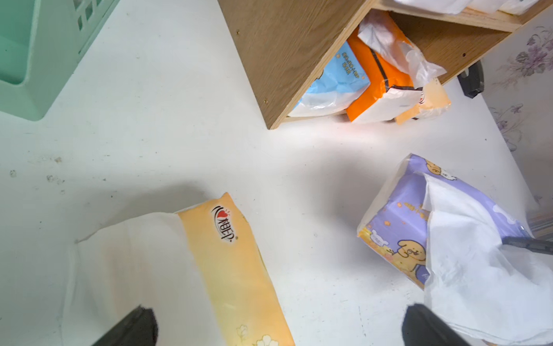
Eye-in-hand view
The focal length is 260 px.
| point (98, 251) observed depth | 16 cm |
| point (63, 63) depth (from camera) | 22 cm |
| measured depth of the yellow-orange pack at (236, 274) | 19 cm |
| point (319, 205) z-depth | 31 cm |
